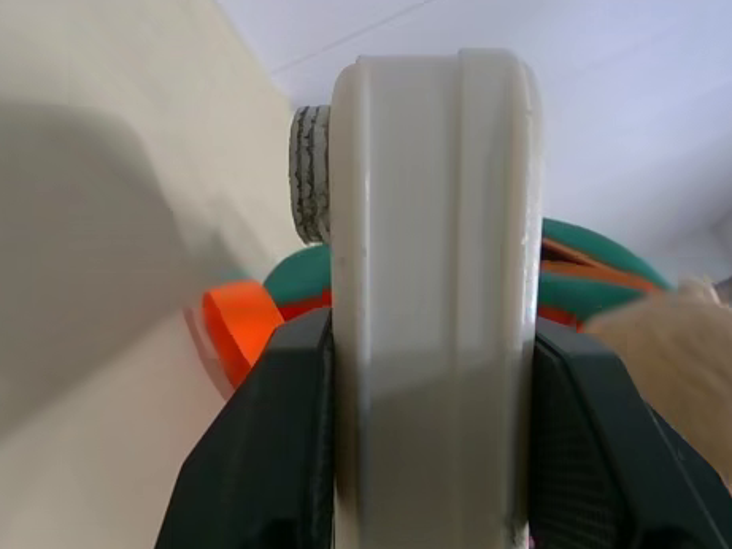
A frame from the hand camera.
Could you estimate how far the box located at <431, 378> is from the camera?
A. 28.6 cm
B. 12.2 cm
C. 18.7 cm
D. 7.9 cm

D. 7.9 cm

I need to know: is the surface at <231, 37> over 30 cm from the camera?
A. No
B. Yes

B. Yes

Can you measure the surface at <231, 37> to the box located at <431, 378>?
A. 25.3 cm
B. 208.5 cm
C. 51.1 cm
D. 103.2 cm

C. 51.1 cm

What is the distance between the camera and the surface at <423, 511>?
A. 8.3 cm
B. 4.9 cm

A. 8.3 cm

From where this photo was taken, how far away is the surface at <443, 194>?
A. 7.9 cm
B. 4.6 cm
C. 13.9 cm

A. 7.9 cm

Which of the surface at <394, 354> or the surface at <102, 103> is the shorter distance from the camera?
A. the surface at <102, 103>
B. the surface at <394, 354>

B. the surface at <394, 354>

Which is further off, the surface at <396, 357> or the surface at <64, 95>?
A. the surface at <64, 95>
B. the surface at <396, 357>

A. the surface at <64, 95>

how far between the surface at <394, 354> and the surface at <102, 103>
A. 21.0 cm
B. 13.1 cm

A. 21.0 cm

